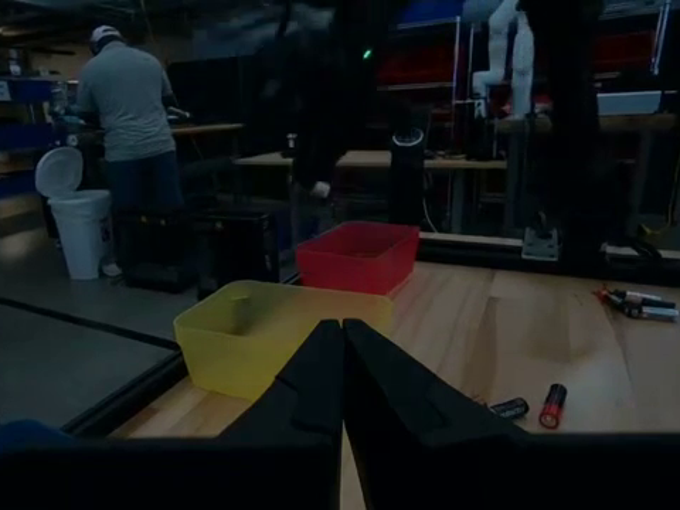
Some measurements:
(1) From this vantage point, how far off is the spot at (476, 153) in centimeters? Use a full sentence.
Solution: The spot at (476, 153) appears at a camera distance of 282 centimetres.
(2) Let me know the depth of the spot at (347, 41). (Unit: centimeters) Use a full sentence.
Solution: The picture puts the spot at (347, 41) at a depth of 41 centimetres.
(3) From this vantage point, how far off is the spot at (223, 48) in centimeters? Use a full sentence.
Solution: Relative to the camera, the spot at (223, 48) sits at a depth of 424 centimetres.
(4) which one closer to camera, the spot at (64, 376) or the spot at (313, 354)? Use a full sentence.
Solution: From the camera's viewpoint, the closer of the spot at (64, 376) and the spot at (313, 354) is the spot at (313, 354).
